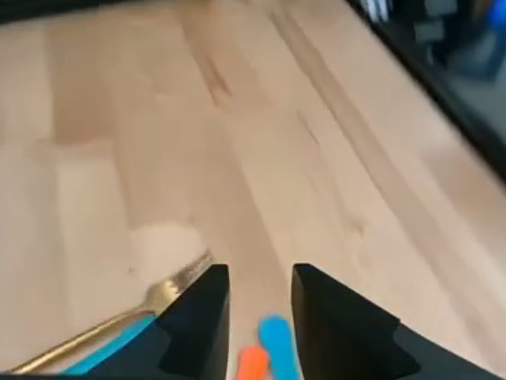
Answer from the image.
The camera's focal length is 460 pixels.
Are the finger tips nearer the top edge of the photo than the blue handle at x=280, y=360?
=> Yes.
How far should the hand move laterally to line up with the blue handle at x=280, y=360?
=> About 2.7 cm to the right, I think.
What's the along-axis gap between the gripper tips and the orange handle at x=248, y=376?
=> 11.7 cm ahead.
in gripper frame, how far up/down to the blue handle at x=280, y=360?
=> The up/down offset of the blue handle at x=280, y=360 from the tool axis, in the gripper's frame, is 12.4 cm down.
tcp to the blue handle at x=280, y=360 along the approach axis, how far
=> About 12.5 cm, forward only.
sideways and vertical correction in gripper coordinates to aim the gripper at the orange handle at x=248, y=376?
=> It's 0.8 cm to the right and 12.9 cm down.
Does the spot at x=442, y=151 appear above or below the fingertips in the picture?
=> In the picture, the spot at x=442, y=151 is above the fingertips.
